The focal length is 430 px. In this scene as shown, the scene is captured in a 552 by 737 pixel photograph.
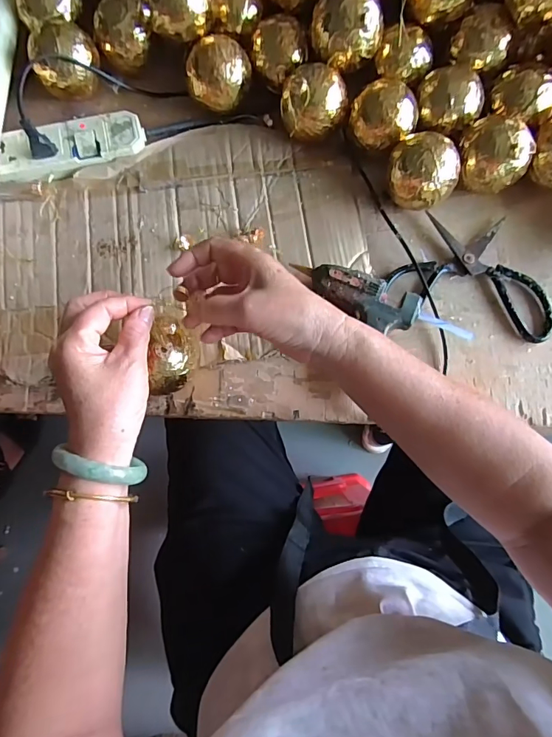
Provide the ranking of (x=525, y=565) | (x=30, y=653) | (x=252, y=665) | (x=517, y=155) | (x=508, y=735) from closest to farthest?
(x=508, y=735), (x=30, y=653), (x=525, y=565), (x=252, y=665), (x=517, y=155)

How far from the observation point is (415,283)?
47.3 cm

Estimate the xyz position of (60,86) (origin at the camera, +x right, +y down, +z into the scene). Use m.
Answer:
(-0.242, -0.317, 0.489)

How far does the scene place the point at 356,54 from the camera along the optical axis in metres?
0.46

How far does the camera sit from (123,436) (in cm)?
30.1

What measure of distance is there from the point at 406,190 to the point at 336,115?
0.384 feet

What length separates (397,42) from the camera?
47.4cm

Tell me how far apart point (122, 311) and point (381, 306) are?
0.24m

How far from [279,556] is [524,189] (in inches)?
19.80

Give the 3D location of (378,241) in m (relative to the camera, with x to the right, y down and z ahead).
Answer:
(0.117, -0.144, 0.495)

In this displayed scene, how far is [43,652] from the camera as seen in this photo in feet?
0.92

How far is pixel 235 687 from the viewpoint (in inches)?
14.55

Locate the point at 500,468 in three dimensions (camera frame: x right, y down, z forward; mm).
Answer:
(155, 69, 301)

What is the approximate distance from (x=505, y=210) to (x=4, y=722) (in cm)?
64.3

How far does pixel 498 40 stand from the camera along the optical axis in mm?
467

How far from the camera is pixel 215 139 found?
1.674 feet

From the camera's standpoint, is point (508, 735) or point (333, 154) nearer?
point (508, 735)

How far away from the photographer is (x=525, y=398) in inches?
17.60

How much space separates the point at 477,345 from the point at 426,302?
6.9 cm

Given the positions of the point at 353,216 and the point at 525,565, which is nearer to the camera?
the point at 525,565

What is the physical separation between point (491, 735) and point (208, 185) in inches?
20.29

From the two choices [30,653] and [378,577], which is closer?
[30,653]

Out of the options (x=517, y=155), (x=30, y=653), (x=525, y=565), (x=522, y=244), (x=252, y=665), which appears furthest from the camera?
(x=522, y=244)
